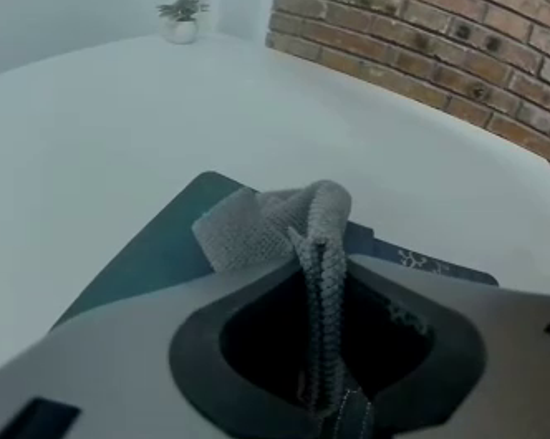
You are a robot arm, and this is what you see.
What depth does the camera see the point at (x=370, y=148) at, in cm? 24.1 centimeters
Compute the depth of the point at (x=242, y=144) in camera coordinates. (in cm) 21.5 centimeters
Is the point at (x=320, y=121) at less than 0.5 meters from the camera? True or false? true
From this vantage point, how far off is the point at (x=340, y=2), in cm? 44.0 centimeters
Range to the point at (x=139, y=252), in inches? 5.0 inches
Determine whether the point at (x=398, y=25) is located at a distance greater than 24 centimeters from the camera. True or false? true
